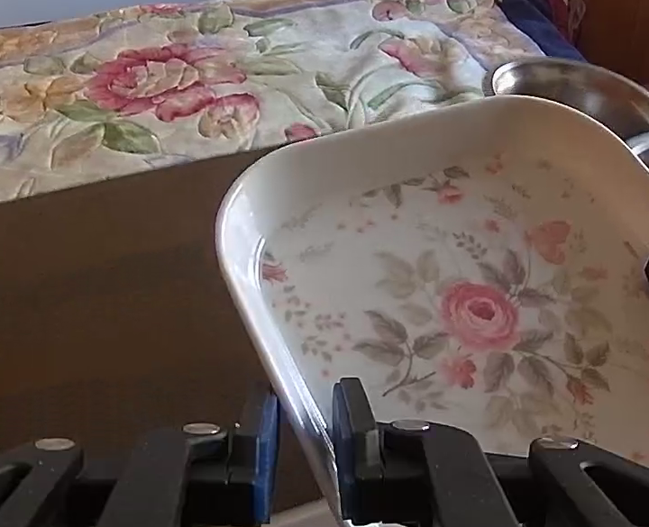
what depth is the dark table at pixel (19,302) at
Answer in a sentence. The depth of the dark table at pixel (19,302) is 313 mm.
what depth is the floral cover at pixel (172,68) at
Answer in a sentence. The depth of the floral cover at pixel (172,68) is 1067 mm.
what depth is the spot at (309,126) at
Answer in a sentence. The depth of the spot at (309,126) is 944 mm.
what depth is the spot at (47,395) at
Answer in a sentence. The depth of the spot at (47,395) is 274 mm.
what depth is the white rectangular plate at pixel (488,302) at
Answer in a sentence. The depth of the white rectangular plate at pixel (488,302) is 192 mm.
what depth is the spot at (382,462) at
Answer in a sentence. The depth of the spot at (382,462) is 100 mm.
